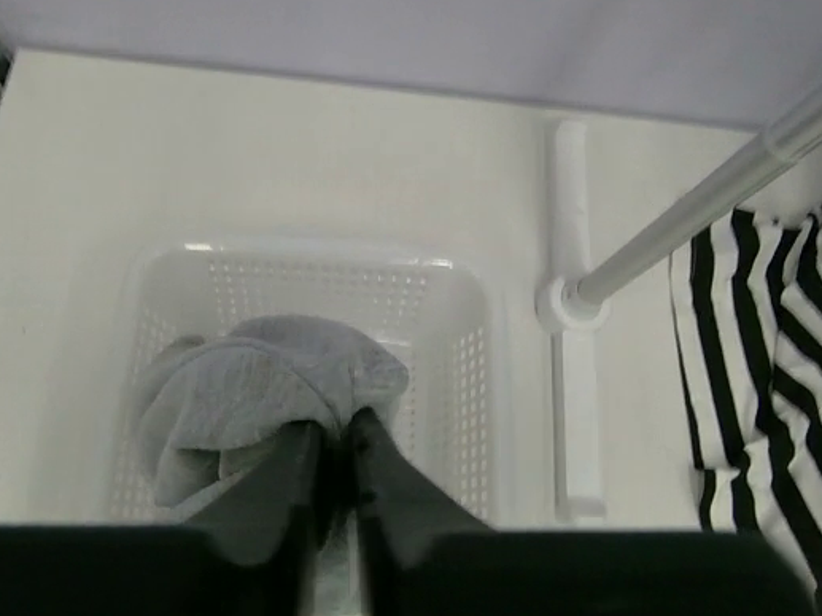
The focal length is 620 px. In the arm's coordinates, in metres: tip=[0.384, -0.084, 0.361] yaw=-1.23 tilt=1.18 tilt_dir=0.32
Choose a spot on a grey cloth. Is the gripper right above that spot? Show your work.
Grey cloth: at (212, 403)
Spot straight below the gripper: (342, 419)
Gap right in the picture ~ -0.028 m
Gap up in the picture ~ 0.001 m
Picture right, in the arm's axes = (cos(yaw), sin(yaw)) = (cos(-1.23), sin(-1.23)) = (0.334, -0.942)
Picture up, in the arm's axes = (-sin(yaw), cos(yaw)) = (0.942, 0.334)
Move = gap right * picture right + gap up * picture up = -0.028 * (0.334, -0.942) + 0.001 * (0.942, 0.334) = (-0.008, 0.027) m
Target = tip + move = (0.384, -0.084) + (-0.008, 0.027) = (0.376, -0.057) m
Distance to move = sqrt((-0.008)**2 + 0.027**2) = 0.028 m
Lined up (within 0.02 m)? 0.028 >= 0.02, so no
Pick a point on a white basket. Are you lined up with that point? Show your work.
White basket: at (417, 301)
Spot straight below the gripper: (342, 419)
Gap right in the picture ~ 0.072 m
Gap up in the picture ~ 0.149 m
Picture right, in the arm's axes = (cos(yaw), sin(yaw)) = (cos(-1.23), sin(-1.23)) = (0.334, -0.942)
Picture up, in the arm's axes = (-sin(yaw), cos(yaw)) = (0.942, 0.334)
Move = gap right * picture right + gap up * picture up = 0.072 * (0.334, -0.942) + 0.149 * (0.942, 0.334) = (0.164, -0.018) m
Target = tip + move = (0.384, -0.084) + (0.164, -0.018) = (0.548, -0.102) m
Distance to move = sqrt(0.164**2 + (-0.018)**2) = 0.165 m
Lined up (within 0.02 m)? 0.165 >= 0.02, so no
